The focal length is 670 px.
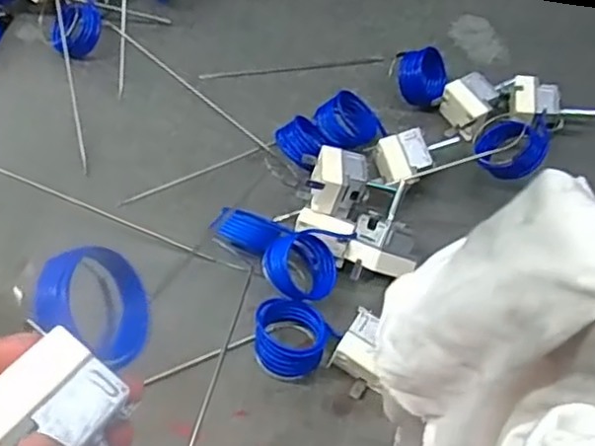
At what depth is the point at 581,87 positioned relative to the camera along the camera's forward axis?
0.498 meters

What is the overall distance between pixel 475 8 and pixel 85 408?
481 millimetres

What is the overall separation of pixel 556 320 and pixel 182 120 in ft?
1.258

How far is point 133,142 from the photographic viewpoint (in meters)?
0.512

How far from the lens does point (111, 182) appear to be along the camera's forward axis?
0.496 m

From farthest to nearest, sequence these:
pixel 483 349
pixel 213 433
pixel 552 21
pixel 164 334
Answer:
pixel 552 21 > pixel 164 334 > pixel 213 433 > pixel 483 349

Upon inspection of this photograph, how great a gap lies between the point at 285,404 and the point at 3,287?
0.695 feet

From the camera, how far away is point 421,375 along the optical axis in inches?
10.12

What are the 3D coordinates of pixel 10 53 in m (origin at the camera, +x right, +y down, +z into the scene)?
(-0.248, -0.146, 0.583)

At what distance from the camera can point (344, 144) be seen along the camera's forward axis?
46.9 cm

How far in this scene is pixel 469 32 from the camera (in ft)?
1.786

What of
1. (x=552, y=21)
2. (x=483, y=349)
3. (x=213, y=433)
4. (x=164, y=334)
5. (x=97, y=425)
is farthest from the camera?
(x=552, y=21)

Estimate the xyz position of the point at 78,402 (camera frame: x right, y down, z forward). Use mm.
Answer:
(-61, 50, 188)

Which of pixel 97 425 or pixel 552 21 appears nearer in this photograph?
pixel 97 425

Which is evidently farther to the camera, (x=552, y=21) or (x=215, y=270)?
(x=552, y=21)

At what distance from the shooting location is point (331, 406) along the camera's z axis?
0.391 meters

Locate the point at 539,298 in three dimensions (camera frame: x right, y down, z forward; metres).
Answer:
(0.070, 0.022, 0.194)

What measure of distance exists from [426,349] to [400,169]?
0.209 metres

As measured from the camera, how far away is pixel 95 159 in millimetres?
505

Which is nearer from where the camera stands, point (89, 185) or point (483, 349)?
point (483, 349)

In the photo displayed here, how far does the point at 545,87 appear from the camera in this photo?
0.468 metres

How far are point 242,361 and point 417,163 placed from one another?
172 mm

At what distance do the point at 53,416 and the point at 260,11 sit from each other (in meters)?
0.469
